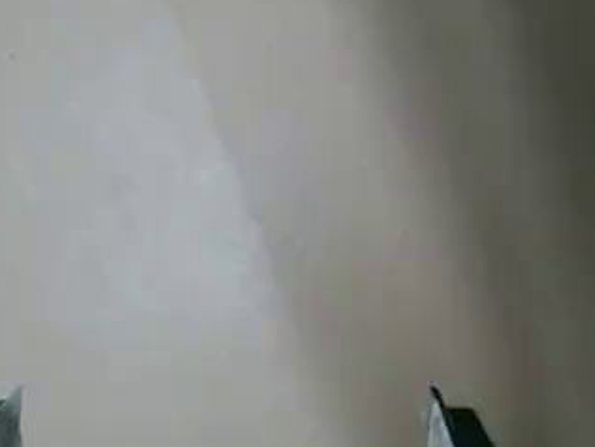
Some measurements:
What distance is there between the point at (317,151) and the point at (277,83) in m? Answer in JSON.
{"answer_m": 0.054}

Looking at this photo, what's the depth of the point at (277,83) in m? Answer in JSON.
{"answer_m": 0.483}

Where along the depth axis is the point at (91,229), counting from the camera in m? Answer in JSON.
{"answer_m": 0.515}

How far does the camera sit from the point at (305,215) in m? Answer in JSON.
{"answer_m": 0.518}

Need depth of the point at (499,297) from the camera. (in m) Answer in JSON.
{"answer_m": 0.546}

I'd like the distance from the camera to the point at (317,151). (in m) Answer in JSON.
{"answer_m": 0.501}

